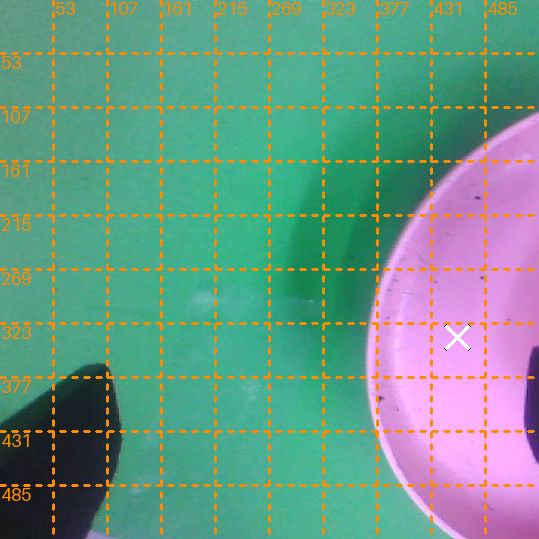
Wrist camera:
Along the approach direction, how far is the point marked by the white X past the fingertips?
11.3 cm

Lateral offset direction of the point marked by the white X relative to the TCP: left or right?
right

